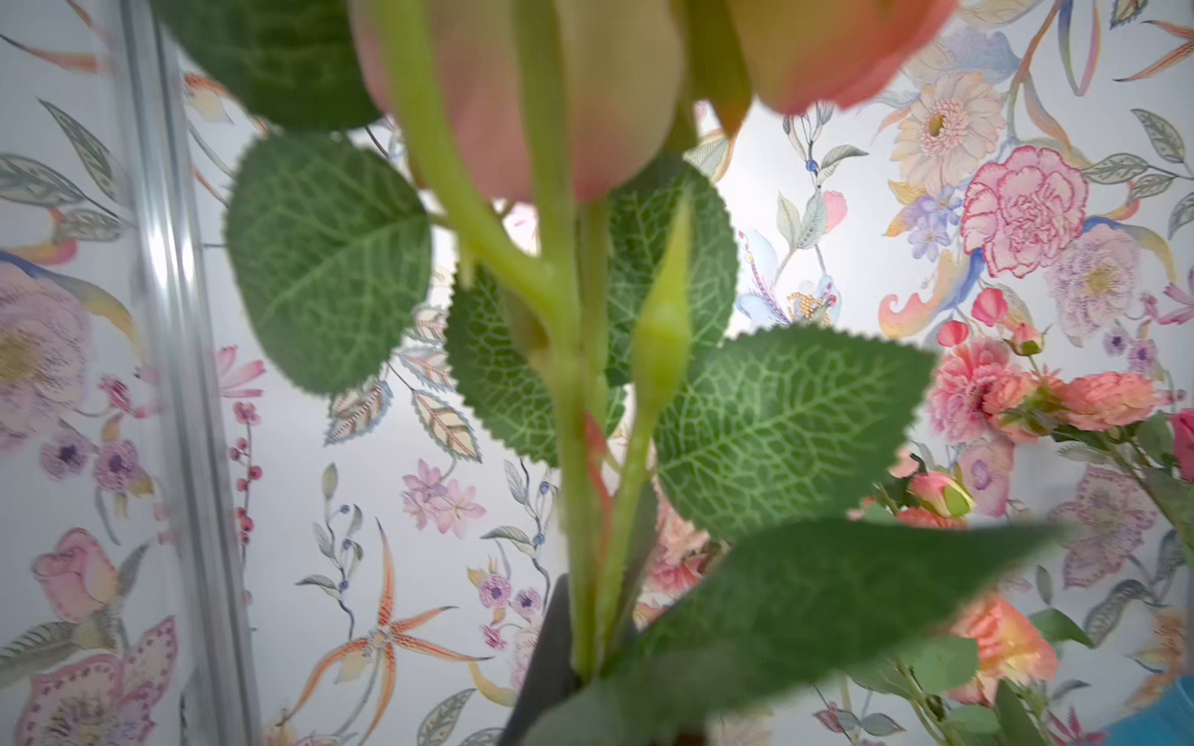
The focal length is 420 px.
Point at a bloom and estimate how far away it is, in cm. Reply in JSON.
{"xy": [1026, 195], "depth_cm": 51.1}
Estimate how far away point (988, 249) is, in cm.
51.1
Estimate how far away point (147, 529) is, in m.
0.39
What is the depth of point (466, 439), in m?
0.47
